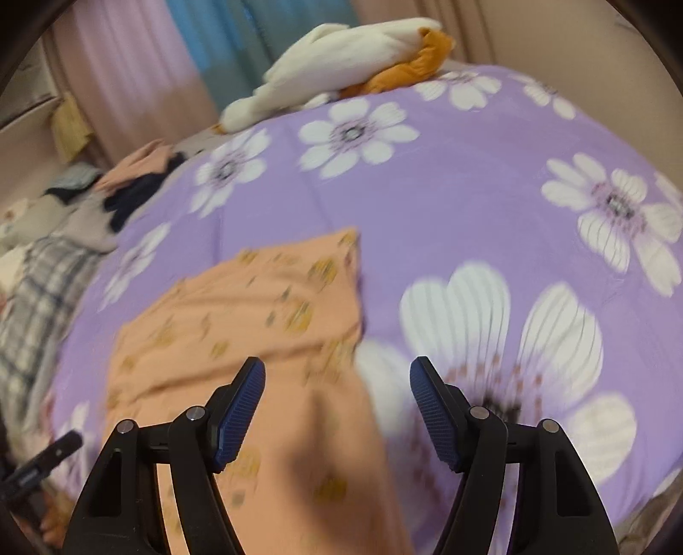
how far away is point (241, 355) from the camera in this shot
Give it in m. 0.206
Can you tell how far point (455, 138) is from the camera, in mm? 358
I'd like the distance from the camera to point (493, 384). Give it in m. 0.143
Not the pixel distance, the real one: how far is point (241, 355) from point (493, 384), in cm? 19.3
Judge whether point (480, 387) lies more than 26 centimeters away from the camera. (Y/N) N.
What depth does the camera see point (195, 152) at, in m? 0.748
